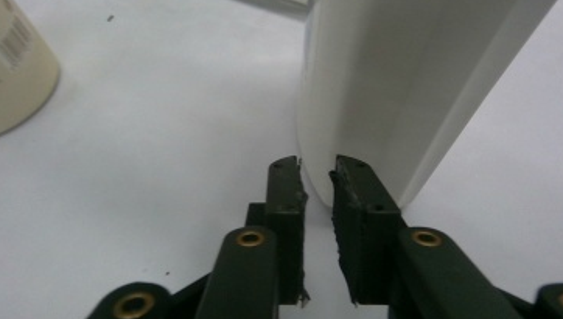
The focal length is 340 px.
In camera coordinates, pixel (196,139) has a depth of 6.8 in.
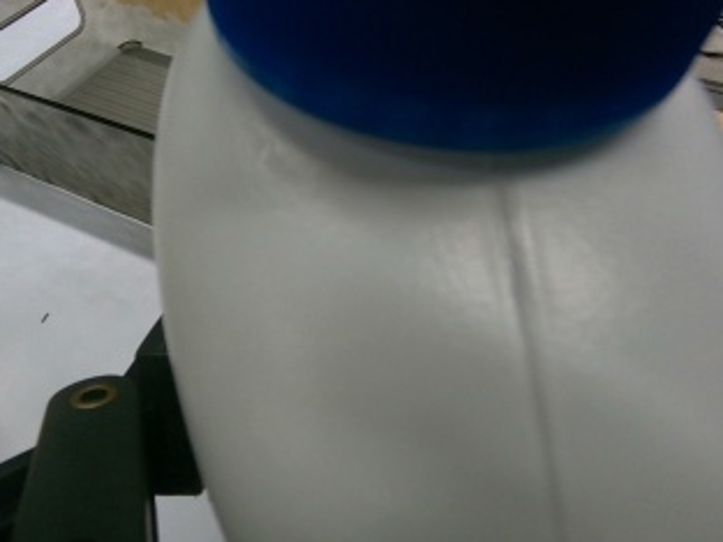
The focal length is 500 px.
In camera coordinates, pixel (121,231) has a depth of 11.1 in.
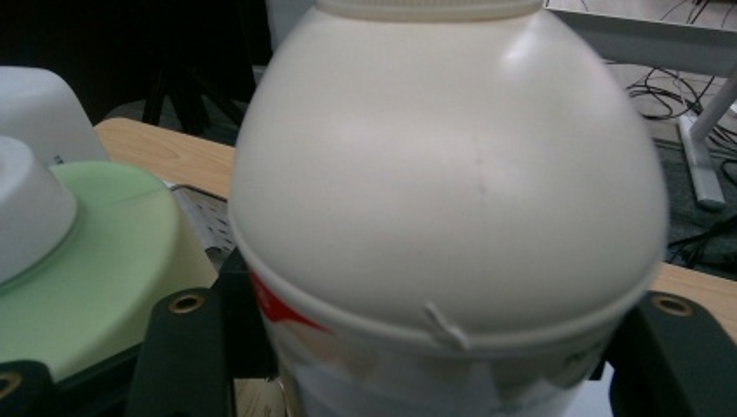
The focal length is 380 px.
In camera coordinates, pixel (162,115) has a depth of 56.0 in.
